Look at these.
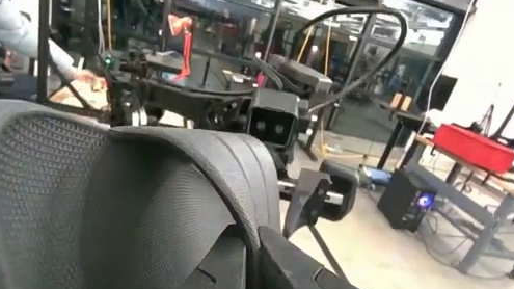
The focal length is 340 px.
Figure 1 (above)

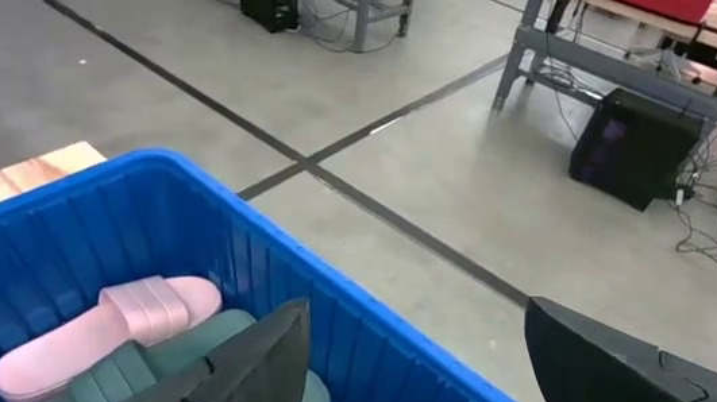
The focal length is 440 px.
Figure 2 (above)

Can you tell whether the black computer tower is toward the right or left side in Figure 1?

Right.

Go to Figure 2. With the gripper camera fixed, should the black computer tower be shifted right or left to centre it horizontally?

Left.

